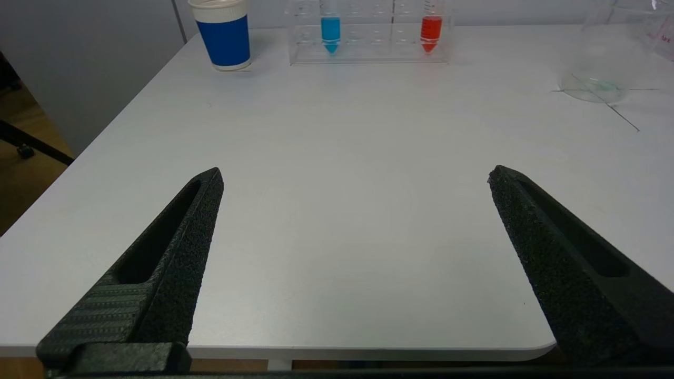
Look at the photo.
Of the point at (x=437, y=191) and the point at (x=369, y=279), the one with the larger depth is the point at (x=437, y=191).
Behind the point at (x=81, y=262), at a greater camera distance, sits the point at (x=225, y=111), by 16 cm.
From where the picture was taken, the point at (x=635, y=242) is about 27 cm away.
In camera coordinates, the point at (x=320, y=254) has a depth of 27 cm.
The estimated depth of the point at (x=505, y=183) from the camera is 11 cm.
